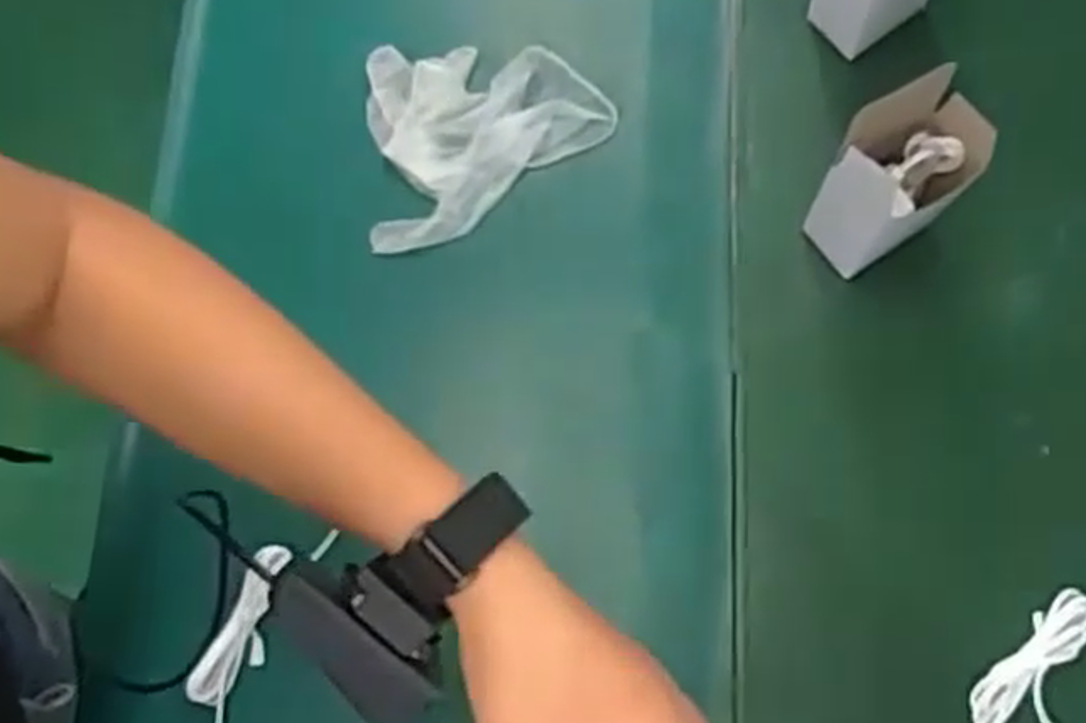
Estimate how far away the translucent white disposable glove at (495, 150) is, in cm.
72.2
